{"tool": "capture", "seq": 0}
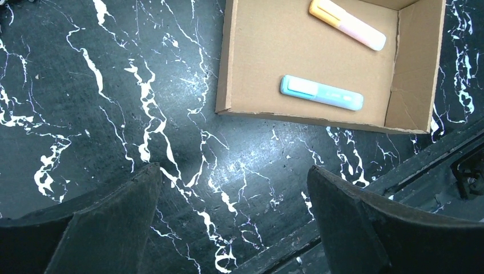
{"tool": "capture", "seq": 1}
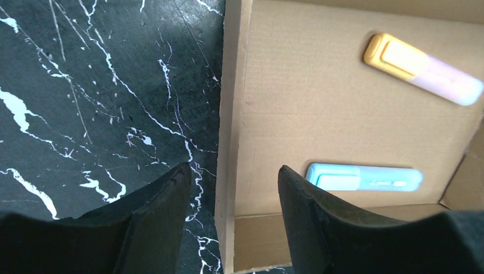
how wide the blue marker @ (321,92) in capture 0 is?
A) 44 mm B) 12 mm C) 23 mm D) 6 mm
C
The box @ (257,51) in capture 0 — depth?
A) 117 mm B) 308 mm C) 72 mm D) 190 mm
B
